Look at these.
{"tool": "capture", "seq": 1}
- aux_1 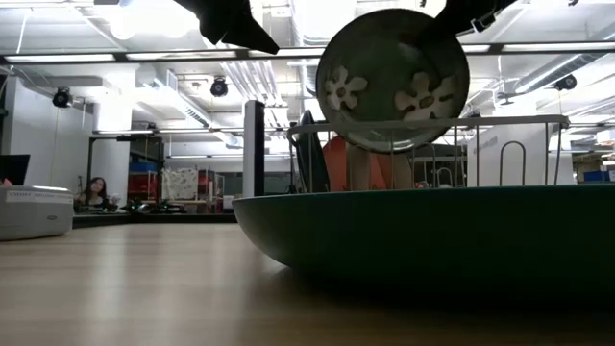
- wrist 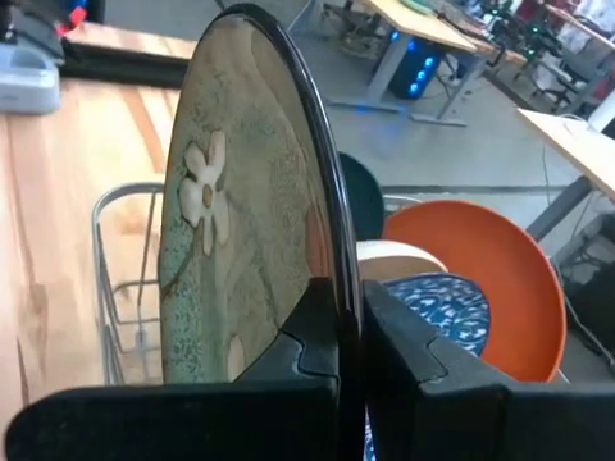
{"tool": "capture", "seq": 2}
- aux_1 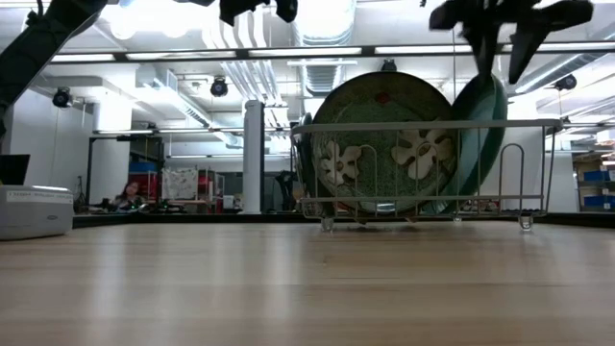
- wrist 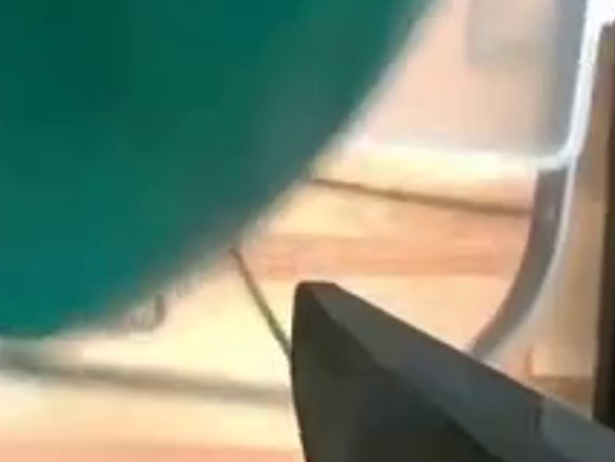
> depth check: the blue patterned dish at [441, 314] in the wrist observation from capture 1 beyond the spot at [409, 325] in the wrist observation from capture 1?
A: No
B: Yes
B
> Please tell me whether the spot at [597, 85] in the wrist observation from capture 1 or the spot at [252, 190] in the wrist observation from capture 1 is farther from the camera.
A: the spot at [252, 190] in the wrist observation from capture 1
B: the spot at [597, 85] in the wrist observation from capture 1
B
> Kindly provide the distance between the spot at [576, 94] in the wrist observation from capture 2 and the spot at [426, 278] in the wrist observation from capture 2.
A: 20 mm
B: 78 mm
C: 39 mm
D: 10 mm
B
